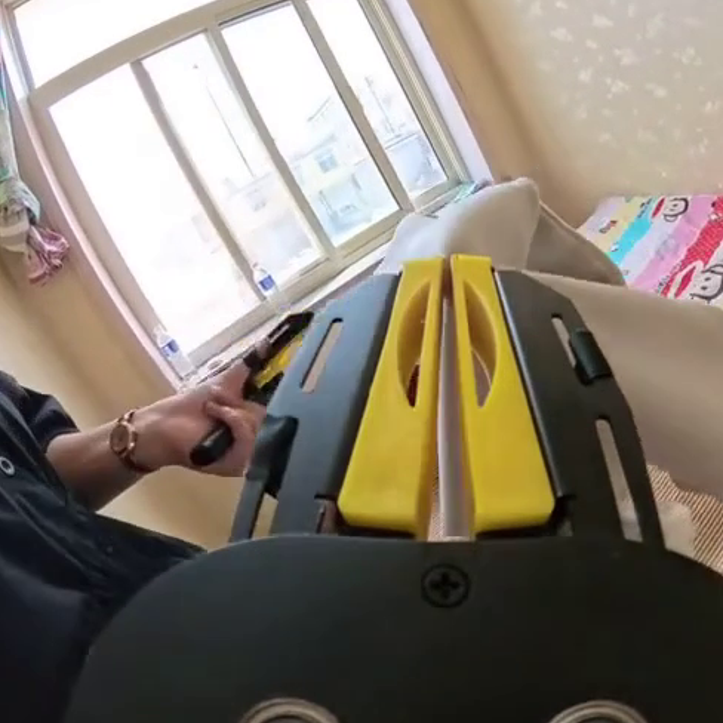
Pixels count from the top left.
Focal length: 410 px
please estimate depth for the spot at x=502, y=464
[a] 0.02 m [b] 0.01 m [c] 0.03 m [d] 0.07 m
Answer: d
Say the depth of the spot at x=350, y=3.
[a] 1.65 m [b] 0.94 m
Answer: a
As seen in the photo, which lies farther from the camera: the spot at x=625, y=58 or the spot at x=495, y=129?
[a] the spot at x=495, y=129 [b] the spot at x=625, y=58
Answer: a
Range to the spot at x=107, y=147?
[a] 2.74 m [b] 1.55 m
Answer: b
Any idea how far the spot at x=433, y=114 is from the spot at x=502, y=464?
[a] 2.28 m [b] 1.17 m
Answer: a
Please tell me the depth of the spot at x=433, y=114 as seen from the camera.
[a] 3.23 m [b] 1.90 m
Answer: b
